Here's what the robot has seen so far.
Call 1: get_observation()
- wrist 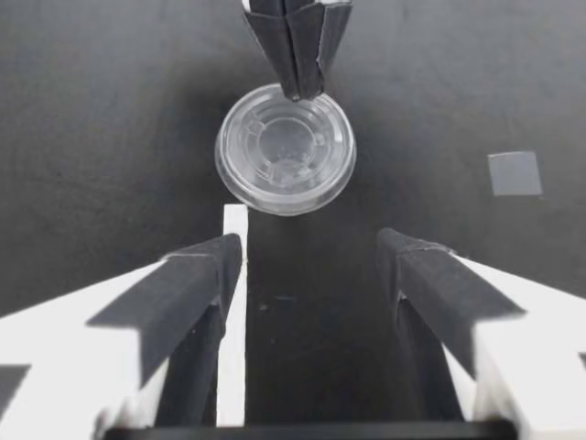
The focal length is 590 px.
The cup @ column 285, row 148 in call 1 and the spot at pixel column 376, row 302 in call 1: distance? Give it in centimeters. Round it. 7
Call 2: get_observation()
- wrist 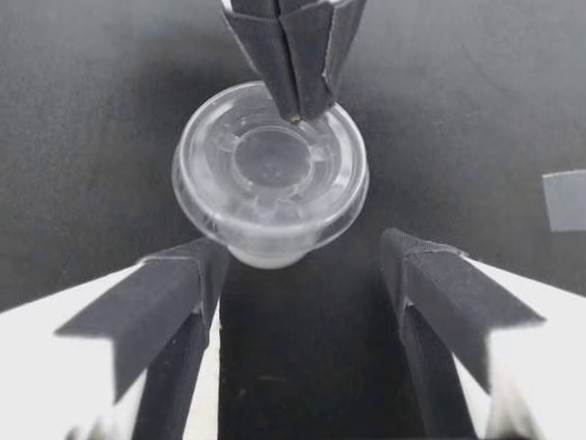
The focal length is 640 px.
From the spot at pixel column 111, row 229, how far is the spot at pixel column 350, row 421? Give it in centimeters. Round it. 8
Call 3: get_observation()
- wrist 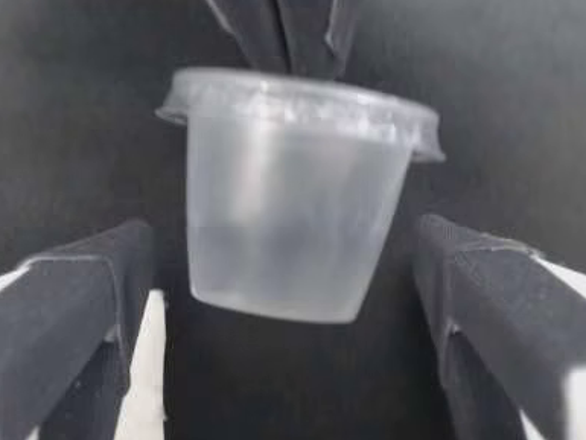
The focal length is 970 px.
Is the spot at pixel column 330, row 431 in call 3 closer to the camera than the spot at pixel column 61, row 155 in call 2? yes
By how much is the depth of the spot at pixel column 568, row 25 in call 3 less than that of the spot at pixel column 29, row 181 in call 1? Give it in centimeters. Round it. 3
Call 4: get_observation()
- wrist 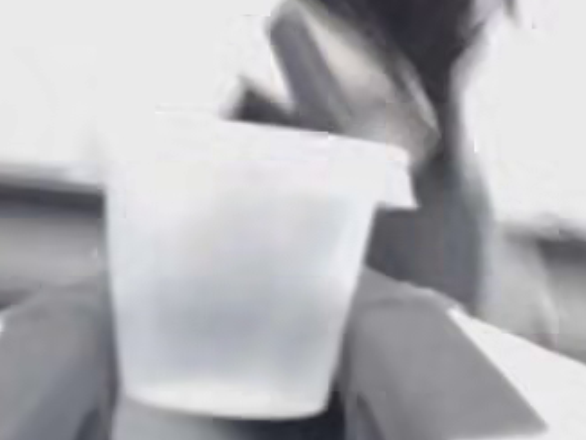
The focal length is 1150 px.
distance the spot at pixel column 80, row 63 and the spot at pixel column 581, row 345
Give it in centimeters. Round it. 41
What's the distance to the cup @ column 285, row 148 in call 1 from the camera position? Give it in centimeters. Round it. 22
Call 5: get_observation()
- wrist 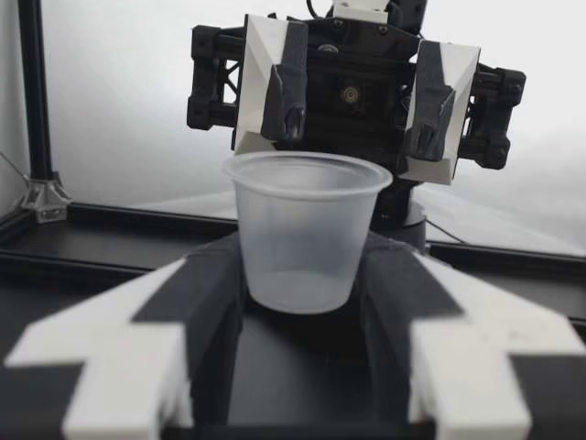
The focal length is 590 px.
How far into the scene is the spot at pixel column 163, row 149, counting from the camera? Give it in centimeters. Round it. 84
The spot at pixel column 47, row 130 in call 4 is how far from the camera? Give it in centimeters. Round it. 85
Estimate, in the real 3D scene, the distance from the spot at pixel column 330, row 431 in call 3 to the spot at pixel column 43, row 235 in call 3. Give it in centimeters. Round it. 6
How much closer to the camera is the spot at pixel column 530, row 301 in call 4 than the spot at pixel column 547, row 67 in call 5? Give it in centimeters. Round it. 18
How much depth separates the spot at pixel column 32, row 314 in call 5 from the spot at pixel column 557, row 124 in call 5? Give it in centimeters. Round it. 30
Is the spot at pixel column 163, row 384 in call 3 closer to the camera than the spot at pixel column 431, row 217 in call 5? yes
